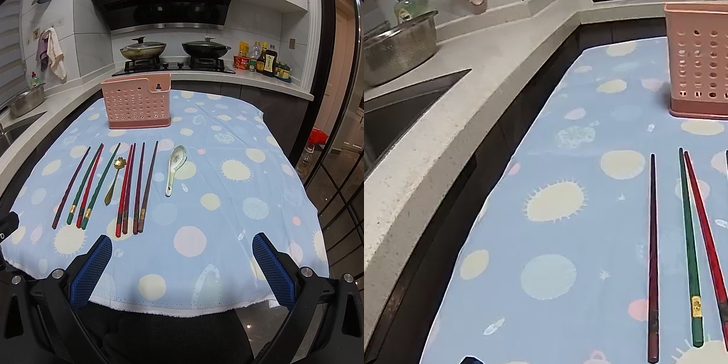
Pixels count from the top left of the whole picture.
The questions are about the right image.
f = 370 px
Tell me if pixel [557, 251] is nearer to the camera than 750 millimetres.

Yes

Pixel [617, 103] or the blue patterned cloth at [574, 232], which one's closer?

The blue patterned cloth at [574, 232]

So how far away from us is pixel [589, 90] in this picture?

568 millimetres

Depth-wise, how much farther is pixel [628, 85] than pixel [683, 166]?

181 millimetres

